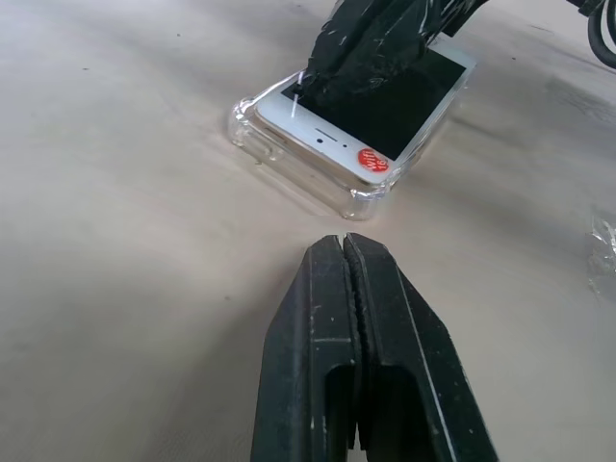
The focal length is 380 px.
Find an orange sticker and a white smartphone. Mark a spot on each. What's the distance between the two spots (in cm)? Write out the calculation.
Orange sticker: pixel (371, 161), depth ~ 12.8 cm
White smartphone: pixel (367, 137), depth ~ 13.5 cm
Difference in the image plane ~ 1.0 cm
Depth difference = 13.5 - 12.8 = 0.7 cm
Straight-line distance = sqrt(difference in the image plane**2 + depth difference**2) = sqrt(1.0**2 + 0.7**2) = 1.2 cm
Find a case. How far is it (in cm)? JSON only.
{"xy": [356, 199], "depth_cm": 12.2}
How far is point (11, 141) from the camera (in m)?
0.104
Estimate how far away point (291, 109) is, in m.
0.135
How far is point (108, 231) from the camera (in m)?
0.095
